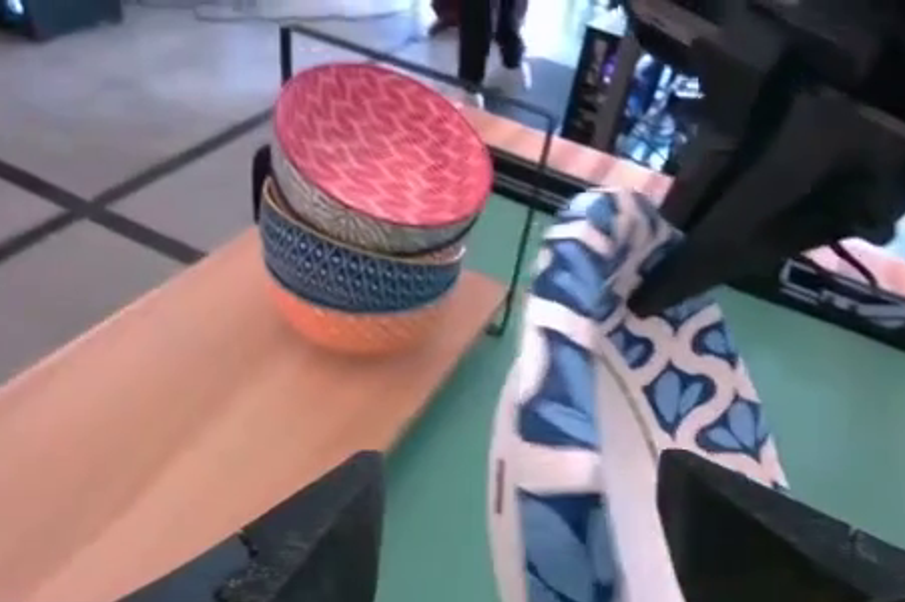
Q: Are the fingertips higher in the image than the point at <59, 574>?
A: Yes.
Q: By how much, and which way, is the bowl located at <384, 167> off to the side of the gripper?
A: Roughly 5.6 centimetres to the left for the bowl located at <384, 167>.
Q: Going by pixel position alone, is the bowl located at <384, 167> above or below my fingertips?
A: In the picture, the bowl located at <384, 167> is above the fingertips.
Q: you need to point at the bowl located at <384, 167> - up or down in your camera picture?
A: Go up to aim at the bowl located at <384, 167>.
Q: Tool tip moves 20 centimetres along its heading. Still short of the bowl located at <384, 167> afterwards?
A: Yes.
